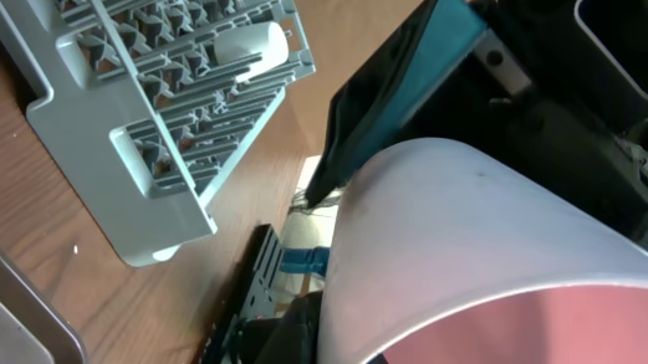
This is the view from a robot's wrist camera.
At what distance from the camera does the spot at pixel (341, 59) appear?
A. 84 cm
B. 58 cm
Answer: A
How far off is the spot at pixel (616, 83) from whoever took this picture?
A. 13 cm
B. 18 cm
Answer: A
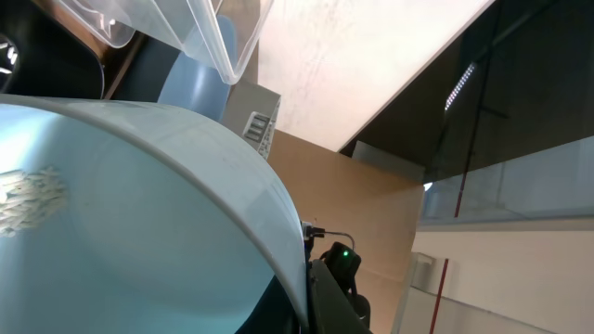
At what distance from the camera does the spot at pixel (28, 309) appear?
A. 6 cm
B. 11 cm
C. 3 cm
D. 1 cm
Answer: B
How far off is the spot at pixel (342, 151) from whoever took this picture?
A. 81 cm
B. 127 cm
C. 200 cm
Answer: B
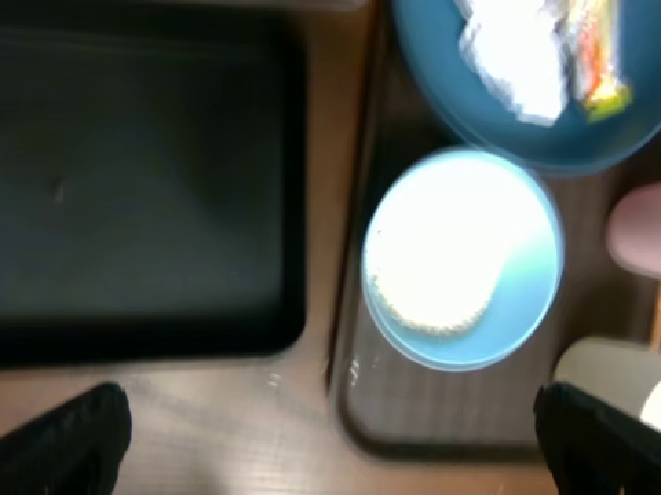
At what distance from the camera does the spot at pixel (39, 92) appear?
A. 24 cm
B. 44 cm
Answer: A
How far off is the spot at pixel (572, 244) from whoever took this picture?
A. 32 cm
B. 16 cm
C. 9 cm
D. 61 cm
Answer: A
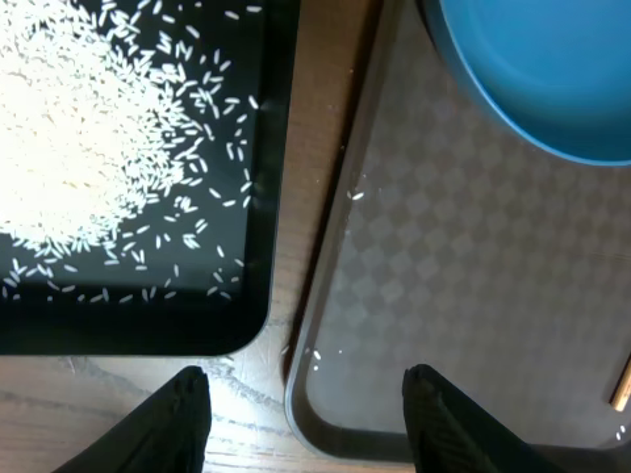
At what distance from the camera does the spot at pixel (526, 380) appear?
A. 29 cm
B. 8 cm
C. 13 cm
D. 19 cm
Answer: A
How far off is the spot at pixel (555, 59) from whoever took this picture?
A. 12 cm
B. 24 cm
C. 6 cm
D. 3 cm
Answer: B
